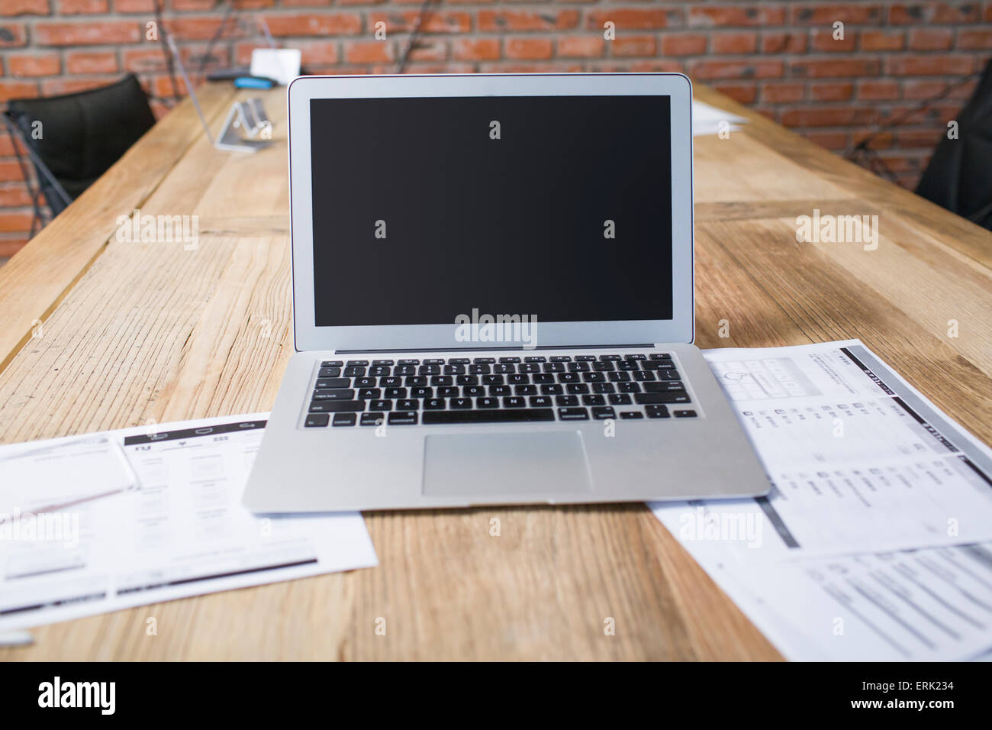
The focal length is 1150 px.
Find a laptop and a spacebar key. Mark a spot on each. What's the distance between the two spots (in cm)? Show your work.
Laptop: at (494, 300), depth ≈ 88.9 cm
Spacebar key: at (487, 415), depth ≈ 79.8 cm
Difference across the image ≈ 8.5 cm
Depth difference = 88.9 - 79.8 = 9.1 cm
Straight-line distance = √(difference across the image² + depth difference²) = √(8.5² + 9.1²) = 12.5 cm
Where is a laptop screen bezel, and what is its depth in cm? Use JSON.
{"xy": [489, 88], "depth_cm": 88.9}
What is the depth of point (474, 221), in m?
0.893
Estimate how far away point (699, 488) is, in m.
0.734
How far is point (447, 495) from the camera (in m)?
0.735
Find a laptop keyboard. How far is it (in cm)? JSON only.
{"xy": [497, 392], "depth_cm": 82.2}
